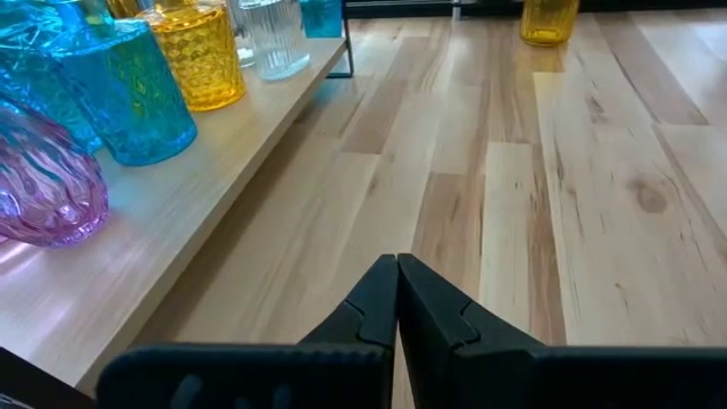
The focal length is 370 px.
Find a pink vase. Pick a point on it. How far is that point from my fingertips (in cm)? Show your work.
Where the fingertips would meet: pixel (400, 272), depth ≈ 11.0 cm
Pink vase: pixel (53, 199), depth ≈ 19.1 cm
Forward = object depth − fingertip depth = 19.1 − 11.0 = 8.1 cm
Right of the fingertips ≈ -17.4 cm
Down from the fingertips ≈ -2.4 cm
Distance = √(forward² + right² + down²) = √(8.1² + (-17.4)² + (-2.4)²) = 19.3 cm
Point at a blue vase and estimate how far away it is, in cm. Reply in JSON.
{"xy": [324, 28], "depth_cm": 47.2}
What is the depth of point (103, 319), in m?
0.171
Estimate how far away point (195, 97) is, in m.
0.308
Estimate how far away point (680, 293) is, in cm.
19.8
